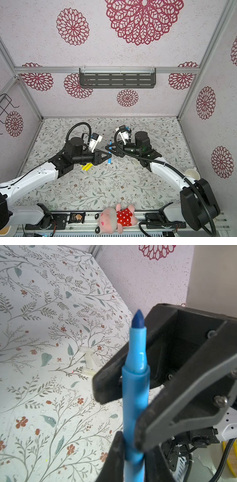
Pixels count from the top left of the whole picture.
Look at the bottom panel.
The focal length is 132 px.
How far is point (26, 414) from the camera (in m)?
0.22
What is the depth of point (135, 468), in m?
0.08
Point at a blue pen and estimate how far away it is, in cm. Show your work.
Position in the image: (135, 388)
Endpoints: (122, 395), (148, 395)
Apparent size = 148 - 122 = 26 px
Actual size ≈ 1.4 cm
Distance from the camera = focal length · actual size / apparent size = 132 · 1.4 / 26 = 7.1 cm
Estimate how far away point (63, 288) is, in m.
0.39
